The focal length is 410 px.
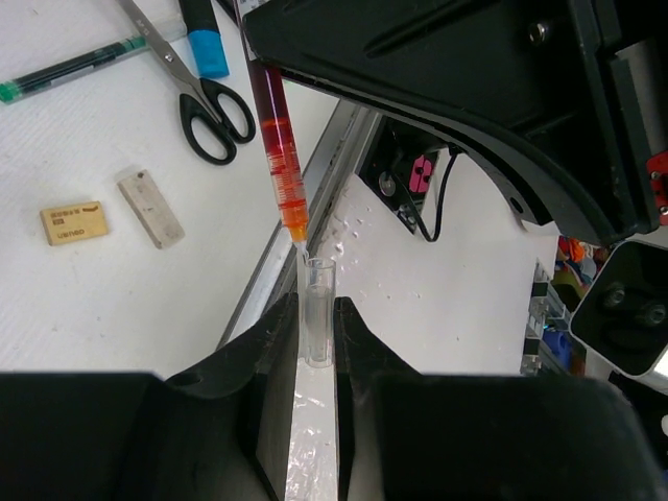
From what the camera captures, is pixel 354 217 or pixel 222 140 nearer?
pixel 222 140

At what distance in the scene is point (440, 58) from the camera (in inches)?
4.40

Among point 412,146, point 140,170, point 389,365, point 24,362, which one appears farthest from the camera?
point 412,146

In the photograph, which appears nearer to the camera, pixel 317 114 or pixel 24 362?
pixel 24 362

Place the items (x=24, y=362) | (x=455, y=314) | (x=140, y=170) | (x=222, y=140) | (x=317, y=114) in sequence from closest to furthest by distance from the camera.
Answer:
(x=24, y=362) < (x=140, y=170) < (x=222, y=140) < (x=317, y=114) < (x=455, y=314)

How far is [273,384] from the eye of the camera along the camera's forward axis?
8.6 centimetres

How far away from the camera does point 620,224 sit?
0.360 ft

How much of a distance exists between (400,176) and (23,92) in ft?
1.195

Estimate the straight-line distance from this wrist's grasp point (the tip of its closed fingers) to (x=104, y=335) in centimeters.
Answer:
18.7

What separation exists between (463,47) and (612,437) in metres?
0.108

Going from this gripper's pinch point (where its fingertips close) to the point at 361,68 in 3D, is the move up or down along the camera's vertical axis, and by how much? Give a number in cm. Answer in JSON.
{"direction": "up", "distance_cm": 7.0}

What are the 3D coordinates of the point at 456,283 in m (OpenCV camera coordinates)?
(0.180, 0.038, 0.579)

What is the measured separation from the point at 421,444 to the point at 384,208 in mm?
455

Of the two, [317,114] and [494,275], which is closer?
[317,114]

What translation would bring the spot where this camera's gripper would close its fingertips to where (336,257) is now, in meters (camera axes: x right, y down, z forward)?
(0.012, -0.016, 0.268)

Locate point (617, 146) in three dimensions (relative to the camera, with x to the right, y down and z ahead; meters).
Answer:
(0.074, -0.028, 0.104)

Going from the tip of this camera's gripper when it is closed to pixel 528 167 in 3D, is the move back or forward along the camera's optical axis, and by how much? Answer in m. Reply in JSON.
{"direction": "back", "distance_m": 0.033}

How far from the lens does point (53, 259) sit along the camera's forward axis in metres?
0.249

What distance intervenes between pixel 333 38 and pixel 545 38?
56 millimetres

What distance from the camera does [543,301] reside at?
0.771 m

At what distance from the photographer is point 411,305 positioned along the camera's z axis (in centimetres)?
50.2

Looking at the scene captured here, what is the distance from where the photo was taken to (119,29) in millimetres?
284

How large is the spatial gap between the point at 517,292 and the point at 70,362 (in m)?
0.682

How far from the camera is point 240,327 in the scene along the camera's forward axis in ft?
1.110

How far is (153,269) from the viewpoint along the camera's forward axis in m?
0.291

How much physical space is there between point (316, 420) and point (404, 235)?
23.7 centimetres

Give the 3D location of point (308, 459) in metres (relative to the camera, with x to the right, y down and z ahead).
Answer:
(-0.020, 0.190, 0.380)
